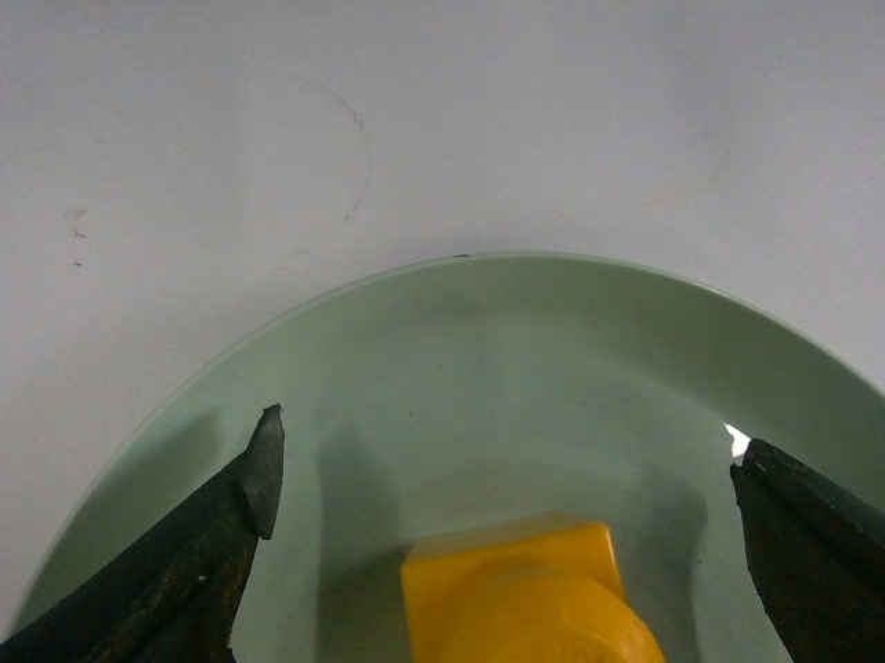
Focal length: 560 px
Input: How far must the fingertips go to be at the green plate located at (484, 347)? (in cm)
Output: 2.9
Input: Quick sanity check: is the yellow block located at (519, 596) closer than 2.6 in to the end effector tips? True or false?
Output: true
